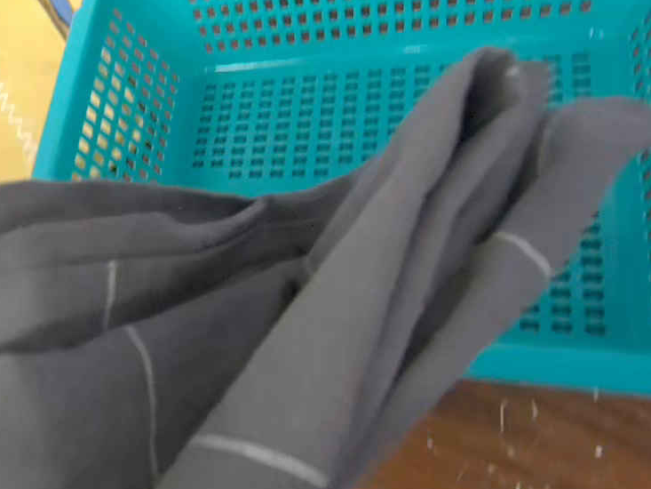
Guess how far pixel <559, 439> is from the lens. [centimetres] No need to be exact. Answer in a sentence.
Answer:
From where the picture was taken, pixel <559, 439> is about 35 cm away.
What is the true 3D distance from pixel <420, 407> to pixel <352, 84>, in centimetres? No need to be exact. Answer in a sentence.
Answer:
The 3D distance between pixel <420, 407> and pixel <352, 84> comes to 36 cm.
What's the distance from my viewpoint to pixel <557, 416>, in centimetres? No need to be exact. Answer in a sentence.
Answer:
Seen from the camera, pixel <557, 416> lies at a depth of 35 cm.
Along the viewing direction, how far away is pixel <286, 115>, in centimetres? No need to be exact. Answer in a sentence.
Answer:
The depth of pixel <286, 115> is 44 cm.
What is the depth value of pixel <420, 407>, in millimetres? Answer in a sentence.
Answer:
The z-distance from the camera to pixel <420, 407> is 105 mm.
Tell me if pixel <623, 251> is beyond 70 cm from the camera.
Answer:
no
